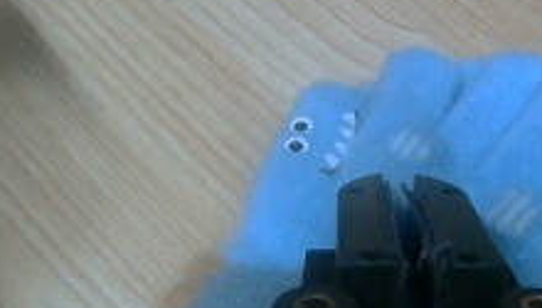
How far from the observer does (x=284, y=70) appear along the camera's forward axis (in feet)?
0.551

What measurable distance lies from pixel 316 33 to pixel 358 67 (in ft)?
0.065

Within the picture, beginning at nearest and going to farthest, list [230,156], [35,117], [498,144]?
[498,144], [230,156], [35,117]

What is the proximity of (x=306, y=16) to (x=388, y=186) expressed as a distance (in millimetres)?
99

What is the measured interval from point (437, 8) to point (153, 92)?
0.305 ft

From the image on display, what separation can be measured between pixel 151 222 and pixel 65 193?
0.028 metres

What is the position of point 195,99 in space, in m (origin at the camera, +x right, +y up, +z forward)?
(-0.022, 0.016, 0.168)

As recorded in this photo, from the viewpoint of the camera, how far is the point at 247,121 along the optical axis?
0.160 meters

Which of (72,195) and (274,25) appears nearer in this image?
(72,195)

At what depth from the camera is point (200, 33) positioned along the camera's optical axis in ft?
0.598

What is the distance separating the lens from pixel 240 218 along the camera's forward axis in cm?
14.4

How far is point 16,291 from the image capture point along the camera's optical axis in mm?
145

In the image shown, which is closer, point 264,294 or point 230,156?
point 264,294

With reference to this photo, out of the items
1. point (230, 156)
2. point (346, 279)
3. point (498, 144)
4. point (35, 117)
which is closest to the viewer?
point (346, 279)

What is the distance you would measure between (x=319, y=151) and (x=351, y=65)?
0.060 metres

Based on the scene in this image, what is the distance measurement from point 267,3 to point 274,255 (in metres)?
0.111

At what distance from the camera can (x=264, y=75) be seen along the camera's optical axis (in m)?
0.168

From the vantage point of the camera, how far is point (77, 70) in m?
0.183

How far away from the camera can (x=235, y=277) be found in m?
0.098

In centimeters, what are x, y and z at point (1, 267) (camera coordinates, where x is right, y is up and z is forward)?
(-7.1, -3.0, 15.0)

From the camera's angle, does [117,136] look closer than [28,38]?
Yes

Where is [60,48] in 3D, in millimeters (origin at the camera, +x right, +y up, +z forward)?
(-68, 34, 189)

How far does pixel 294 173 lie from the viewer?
10.8cm
